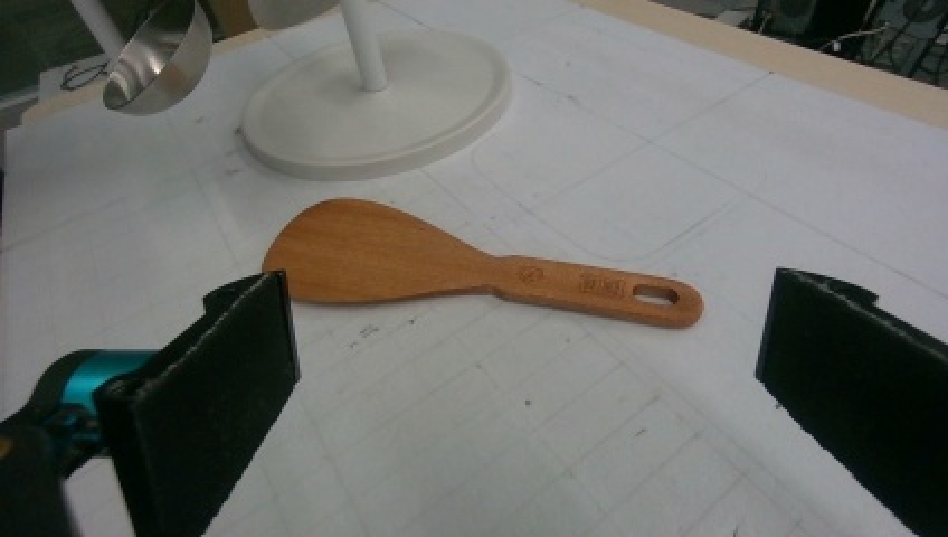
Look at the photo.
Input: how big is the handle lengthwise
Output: Approximately 9.3cm.
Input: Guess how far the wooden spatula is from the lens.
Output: Approximately 26.1cm.
